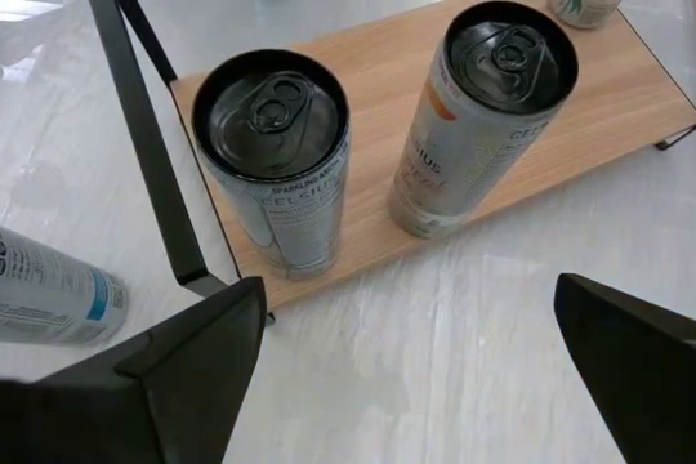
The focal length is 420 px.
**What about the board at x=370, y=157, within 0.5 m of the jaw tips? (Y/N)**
Y

